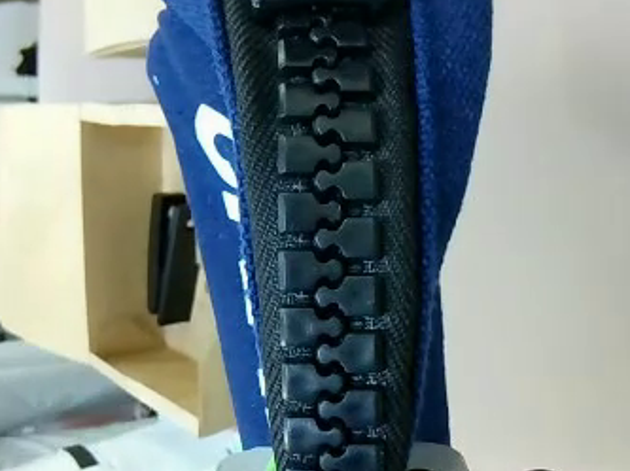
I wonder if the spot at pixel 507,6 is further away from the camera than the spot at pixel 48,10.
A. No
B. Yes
A.
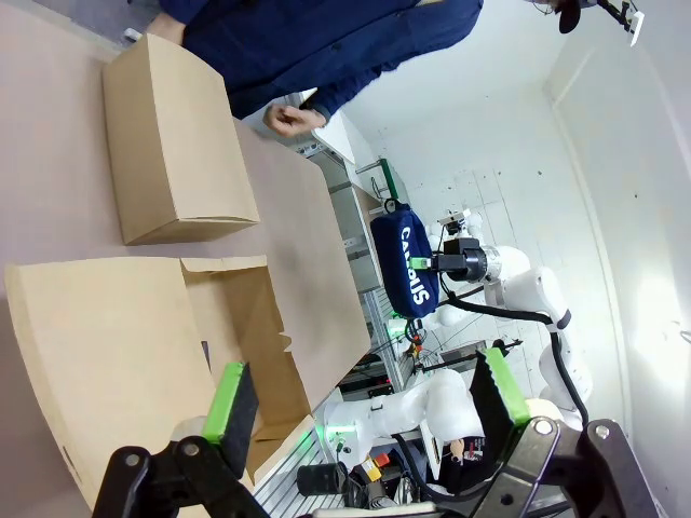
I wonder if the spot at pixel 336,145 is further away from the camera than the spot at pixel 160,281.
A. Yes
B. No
A.
